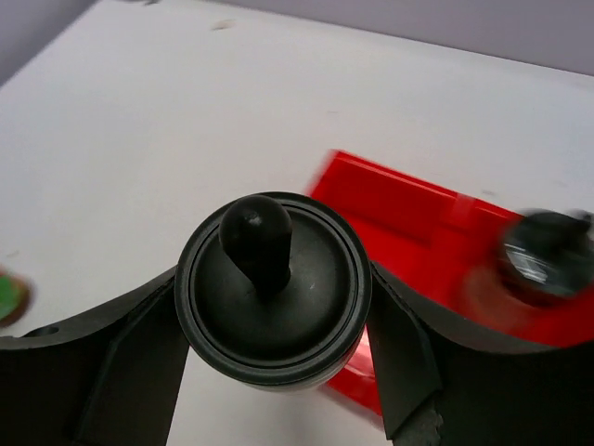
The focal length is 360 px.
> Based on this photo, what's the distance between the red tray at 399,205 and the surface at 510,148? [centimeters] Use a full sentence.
Between the red tray at 399,205 and the surface at 510,148, the distance is 18.3 cm.
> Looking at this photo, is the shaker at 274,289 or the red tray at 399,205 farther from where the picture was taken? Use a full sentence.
Depth comparison of the shaker at 274,289 and the red tray at 399,205: the farther is the red tray.
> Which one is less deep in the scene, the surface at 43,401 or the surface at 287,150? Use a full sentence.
Between the surface at 287,150 and the surface at 43,401, the nearer to the camera turns out to be the surface at 43,401.
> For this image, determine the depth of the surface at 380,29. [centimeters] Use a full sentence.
Relative to the camera, the surface at 380,29 sits at a depth of 52.3 cm.
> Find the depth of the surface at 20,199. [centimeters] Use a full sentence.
The surface at 20,199 lies at roughly 44.4 cm from the camera.
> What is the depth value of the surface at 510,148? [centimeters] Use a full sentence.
The range from the camera to the surface at 510,148 is 40.6 cm.
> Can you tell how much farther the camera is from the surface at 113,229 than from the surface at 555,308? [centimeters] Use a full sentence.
The distance from the camera to the surface at 113,229 exceeds that to the surface at 555,308 by 17.5 cm.
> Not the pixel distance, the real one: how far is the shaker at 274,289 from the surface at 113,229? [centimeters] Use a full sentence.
The estimated distance from the surface at 113,229 to the shaker at 274,289 is 36.4 cm.
